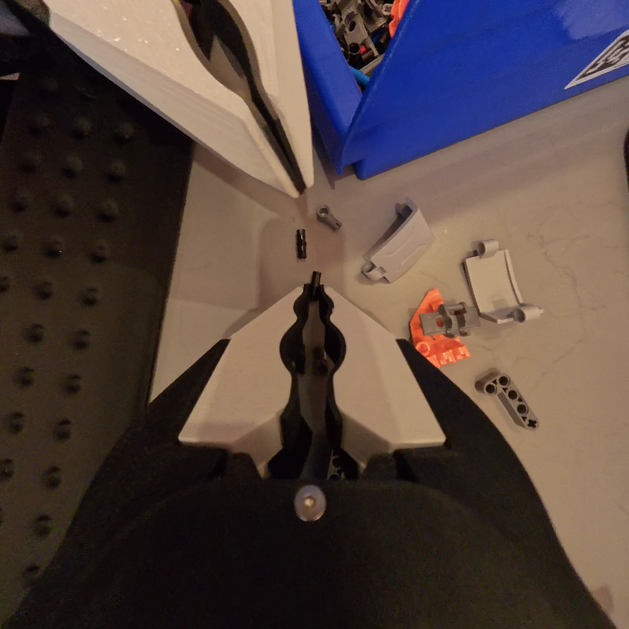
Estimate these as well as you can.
[request] Check: the point at (73, 579) nearer than 20 millimeters to camera?
[reply] no
[request] So how far away from us is the point at (499, 376) in this picture in mm? Number only.
[reply] 142
[request] Is it the case that the point at (312, 399) lies farther from the camera than the point at (346, 141)?
[reply] yes
